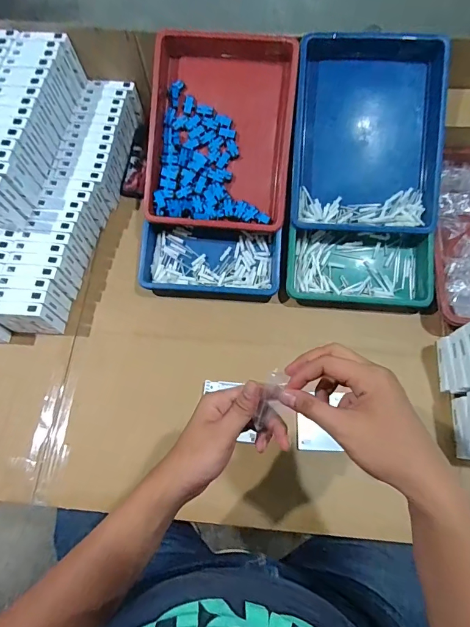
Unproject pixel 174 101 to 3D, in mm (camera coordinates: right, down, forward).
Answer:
(-104, -364, 654)

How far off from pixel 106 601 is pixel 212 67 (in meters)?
0.746

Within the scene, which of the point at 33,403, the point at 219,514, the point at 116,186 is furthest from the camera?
the point at 116,186

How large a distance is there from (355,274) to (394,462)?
0.413 m

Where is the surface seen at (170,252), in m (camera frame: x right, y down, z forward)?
(-0.114, -0.109, 0.676)

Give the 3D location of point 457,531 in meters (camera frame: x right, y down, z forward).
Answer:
(0.166, 0.163, 0.285)

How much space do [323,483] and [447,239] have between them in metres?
0.473

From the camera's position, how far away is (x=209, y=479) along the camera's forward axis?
0.369 meters

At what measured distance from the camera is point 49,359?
2.084 ft

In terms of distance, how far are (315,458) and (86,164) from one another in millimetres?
621

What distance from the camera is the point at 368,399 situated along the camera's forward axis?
0.314 m

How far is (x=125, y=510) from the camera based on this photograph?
36.8 centimetres

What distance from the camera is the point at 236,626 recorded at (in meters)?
0.298

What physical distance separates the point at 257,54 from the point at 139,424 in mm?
639

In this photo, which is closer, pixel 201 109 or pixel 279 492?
pixel 279 492

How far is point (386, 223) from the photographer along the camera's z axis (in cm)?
65.0

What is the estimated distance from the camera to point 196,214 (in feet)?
2.149

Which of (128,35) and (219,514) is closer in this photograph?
(219,514)

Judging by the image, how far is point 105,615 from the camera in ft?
1.143

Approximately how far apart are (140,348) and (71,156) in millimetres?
368

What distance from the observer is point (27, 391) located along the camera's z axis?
62.0cm

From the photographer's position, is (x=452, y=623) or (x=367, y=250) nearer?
(x=452, y=623)

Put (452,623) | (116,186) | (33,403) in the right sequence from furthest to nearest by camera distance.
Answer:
(116,186) > (33,403) > (452,623)
